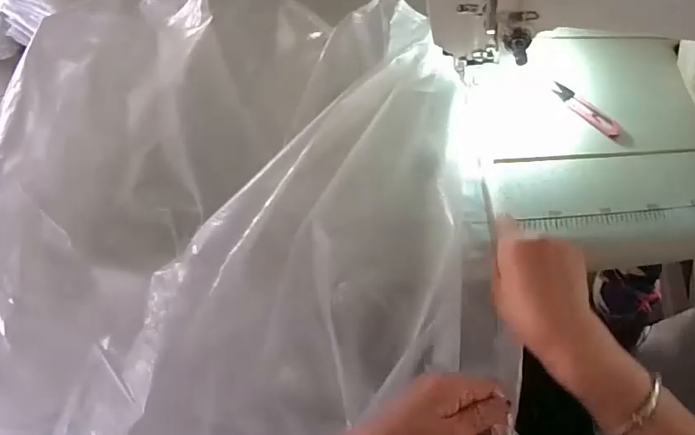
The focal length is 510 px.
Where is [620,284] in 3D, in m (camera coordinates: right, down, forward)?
(0.349, 0.098, 0.593)

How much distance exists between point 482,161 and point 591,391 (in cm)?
25.2

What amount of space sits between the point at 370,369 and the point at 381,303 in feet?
0.199

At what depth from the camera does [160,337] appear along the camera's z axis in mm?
389

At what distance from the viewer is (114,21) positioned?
61.7cm

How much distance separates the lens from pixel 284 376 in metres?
0.462

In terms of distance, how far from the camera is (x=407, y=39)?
0.528m

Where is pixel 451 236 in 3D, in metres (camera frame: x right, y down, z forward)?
(0.085, 0.016, 0.412)

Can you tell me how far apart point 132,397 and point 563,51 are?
58.5cm

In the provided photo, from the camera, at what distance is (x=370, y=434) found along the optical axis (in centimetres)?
31.4

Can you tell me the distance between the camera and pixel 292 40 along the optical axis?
57.8 cm

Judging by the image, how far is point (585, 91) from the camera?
50.7cm

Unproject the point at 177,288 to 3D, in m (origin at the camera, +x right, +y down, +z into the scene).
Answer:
(-0.140, 0.061, 0.401)

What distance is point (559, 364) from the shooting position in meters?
0.343

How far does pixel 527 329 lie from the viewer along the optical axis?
14.13 inches
